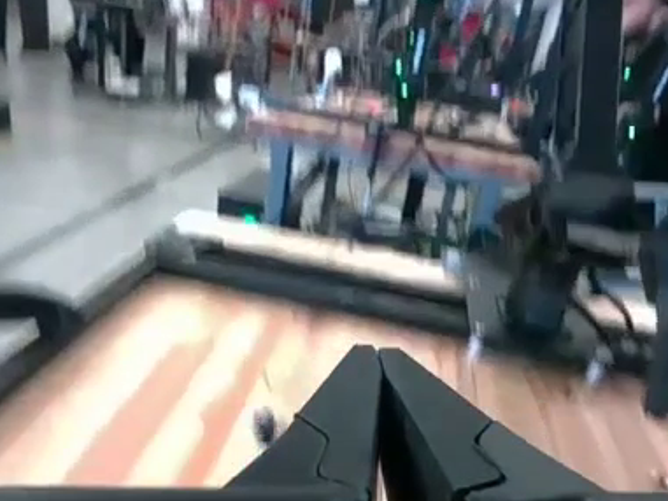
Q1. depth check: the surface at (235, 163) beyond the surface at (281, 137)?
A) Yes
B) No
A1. A)

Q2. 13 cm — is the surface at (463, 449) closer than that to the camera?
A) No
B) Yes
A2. B)

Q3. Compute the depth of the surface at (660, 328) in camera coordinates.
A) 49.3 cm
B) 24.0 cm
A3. B)

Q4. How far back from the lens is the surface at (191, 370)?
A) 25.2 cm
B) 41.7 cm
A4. B)

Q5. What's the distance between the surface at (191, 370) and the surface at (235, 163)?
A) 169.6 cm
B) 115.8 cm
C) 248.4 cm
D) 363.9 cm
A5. D)

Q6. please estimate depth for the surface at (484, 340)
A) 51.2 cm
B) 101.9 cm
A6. A)

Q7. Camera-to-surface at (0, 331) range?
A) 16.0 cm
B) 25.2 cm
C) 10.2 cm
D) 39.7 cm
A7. D)

